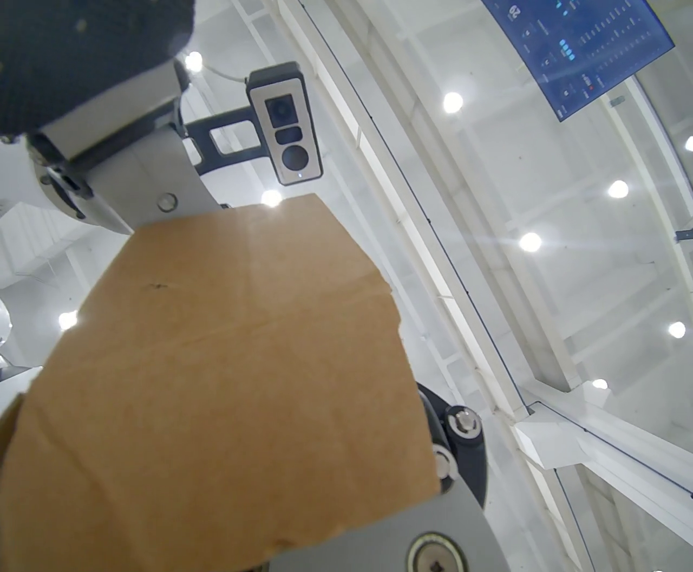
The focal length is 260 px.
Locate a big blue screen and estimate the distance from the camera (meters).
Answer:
[583,49], 1.700 meters

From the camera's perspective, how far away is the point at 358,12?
12.736 ft

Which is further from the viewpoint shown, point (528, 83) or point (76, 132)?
point (528, 83)

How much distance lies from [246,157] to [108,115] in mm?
130

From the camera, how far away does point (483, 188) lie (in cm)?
388.7

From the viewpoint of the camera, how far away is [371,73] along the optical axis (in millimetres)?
4238

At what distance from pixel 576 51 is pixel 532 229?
280.6cm

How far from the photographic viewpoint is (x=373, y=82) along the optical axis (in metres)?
4.263

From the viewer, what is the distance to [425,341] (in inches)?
180.15

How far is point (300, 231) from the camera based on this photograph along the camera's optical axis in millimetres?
88

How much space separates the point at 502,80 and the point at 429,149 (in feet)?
5.108

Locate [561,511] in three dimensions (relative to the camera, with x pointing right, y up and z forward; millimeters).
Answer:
(3712, -3619, 3836)

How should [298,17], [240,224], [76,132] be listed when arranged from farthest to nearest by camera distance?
1. [298,17]
2. [240,224]
3. [76,132]

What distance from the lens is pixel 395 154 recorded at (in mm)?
4305

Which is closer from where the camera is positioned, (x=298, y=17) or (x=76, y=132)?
(x=76, y=132)

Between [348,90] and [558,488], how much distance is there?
7187 mm

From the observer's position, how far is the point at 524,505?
440.5 centimetres

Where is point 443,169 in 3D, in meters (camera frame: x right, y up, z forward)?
(1.705, 1.970, 4.078)
